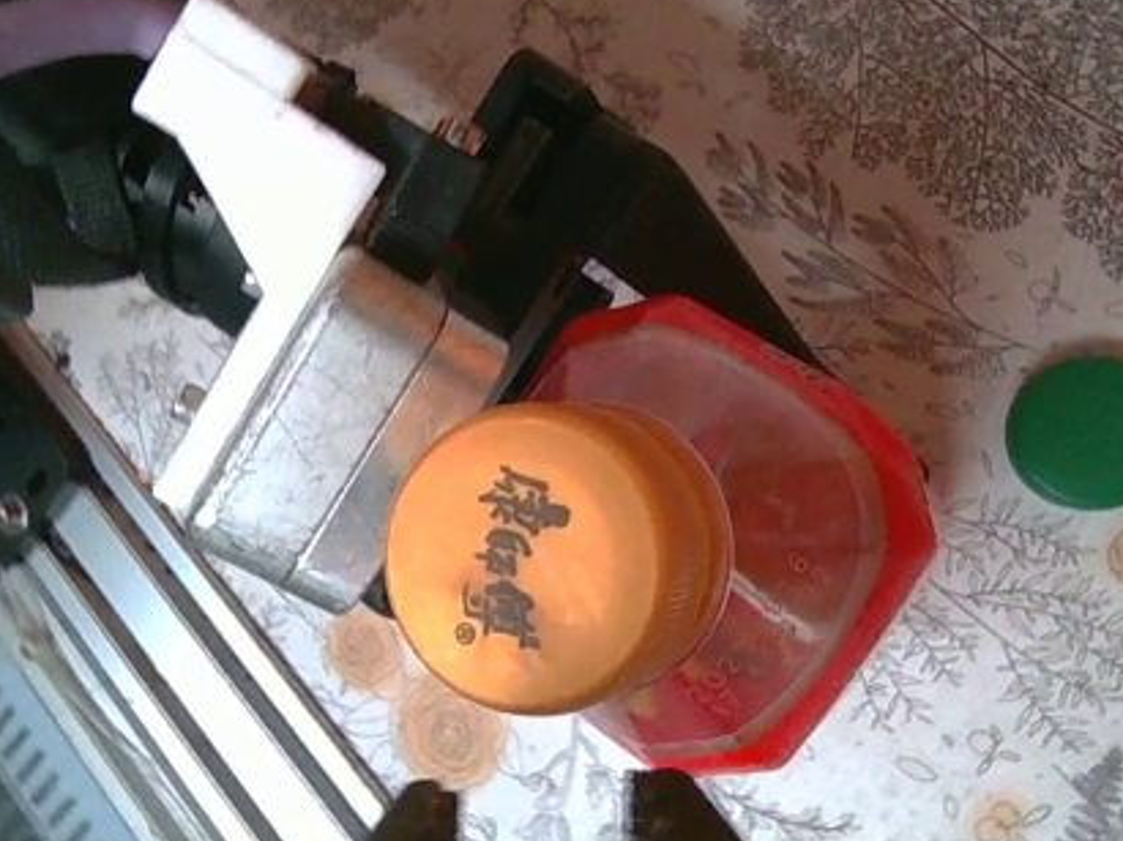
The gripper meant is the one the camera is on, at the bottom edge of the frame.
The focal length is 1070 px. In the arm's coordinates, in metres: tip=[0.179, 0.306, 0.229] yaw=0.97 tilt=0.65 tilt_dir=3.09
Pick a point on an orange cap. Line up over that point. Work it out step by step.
Orange cap: pixel (553, 558)
Where the gripper would land: (678, 737)
Error right in the image ≈ 0.002 m
Error up in the image ≈ 0.025 m
Image right, in the arm's axes = (cos(yaw), sin(yaw)) = (cos(0.97), sin(0.97)) = (0.565, 0.825)
Image up, in the arm's axes = (-sin(yaw), cos(yaw)) = (-0.825, 0.565)
Move = error right × image right + error up × image up = 0.002 × (0.565, 0.825) + 0.025 × (-0.825, 0.565) = (-0.019, 0.016) m
New position = tip + move = (0.179, 0.306) + (-0.019, 0.016) = (0.160, 0.322) m
Distance to move = √((-0.019)² + 0.016²) = 0.025 m
Lined up before moving (within 0.02 m)? 0.025 ≥ 0.02, so no
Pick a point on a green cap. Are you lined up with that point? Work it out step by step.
Green cap: pixel (1094, 430)
Where the gripper would land: (678, 737)
Error right in the image ≈ 0.067 m
Error up in the image ≈ 0.052 m
Image right, in the arm's axes = (cos(yaw), sin(yaw)) = (cos(0.97), sin(0.97)) = (0.565, 0.825)
Image up, in the arm's axes = (-sin(yaw), cos(yaw)) = (-0.825, 0.565)
Move = error right × image right + error up × image up = 0.067 × (0.565, 0.825) + 0.052 × (-0.825, 0.565) = (-0.005, 0.085) m
New position = tip + move = (0.179, 0.306) + (-0.005, 0.085) = (0.174, 0.391) m
Distance to move = √((-0.005)² + 0.085²) = 0.085 m
Lined up (within 0.02 m)? 0.085 ≥ 0.02, so no
